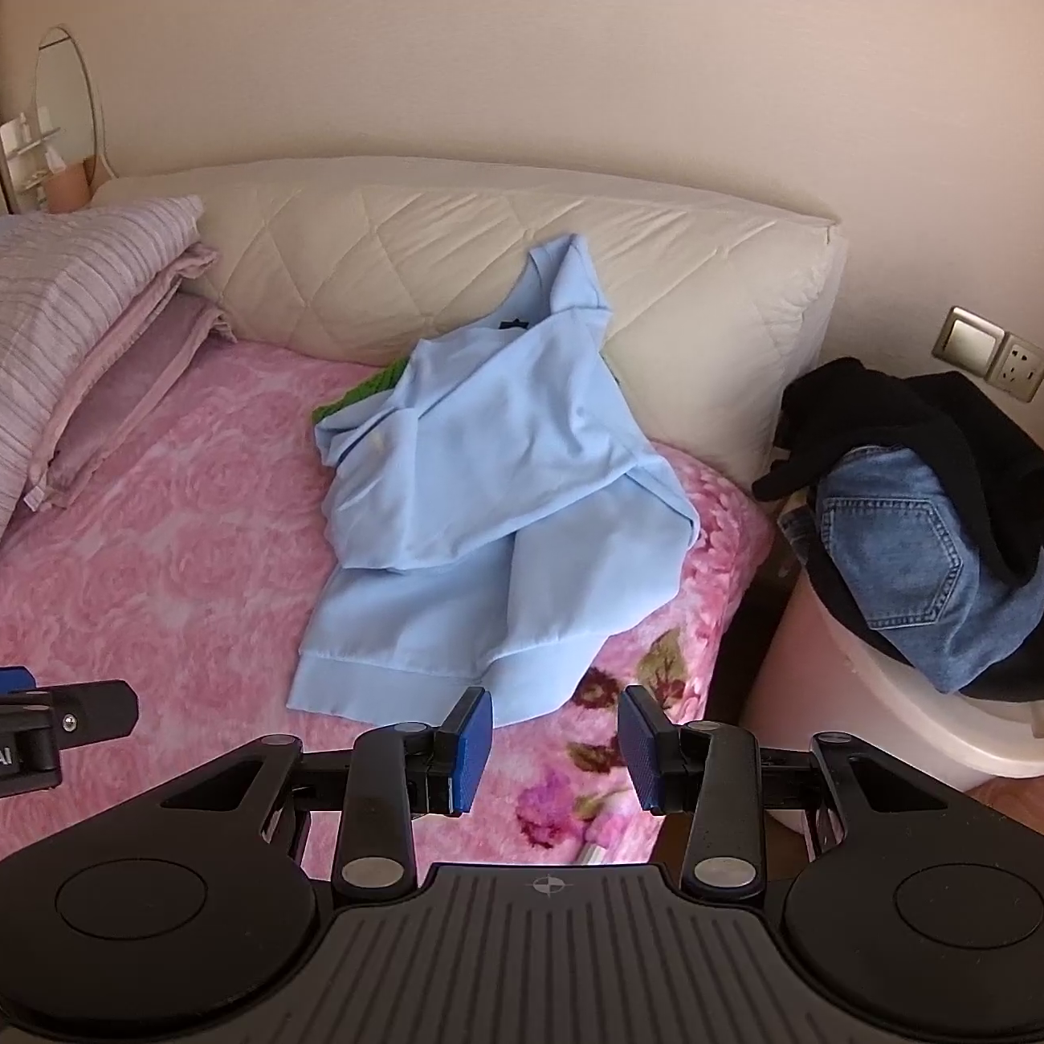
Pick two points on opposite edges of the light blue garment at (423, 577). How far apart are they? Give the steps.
Real size ~ 43.1 cm
Opposite edges: (292, 683), (629, 411)
Size in pixels = sqrt((629 - 292)**2 + (683 - 411)**2) = 433 px
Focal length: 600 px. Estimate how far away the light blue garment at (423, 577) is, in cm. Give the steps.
Distance from the camera = focal length * real size / size in pixels = 600 * 43.1 / 433 = 59.7 cm
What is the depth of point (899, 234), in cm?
57.8
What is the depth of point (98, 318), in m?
0.607
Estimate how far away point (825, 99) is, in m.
0.498
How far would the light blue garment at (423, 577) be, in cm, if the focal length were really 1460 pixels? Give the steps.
Distance from the camera = focal length * real size / size in pixels = 1460 * 43.1 / 433 = 145.3 cm
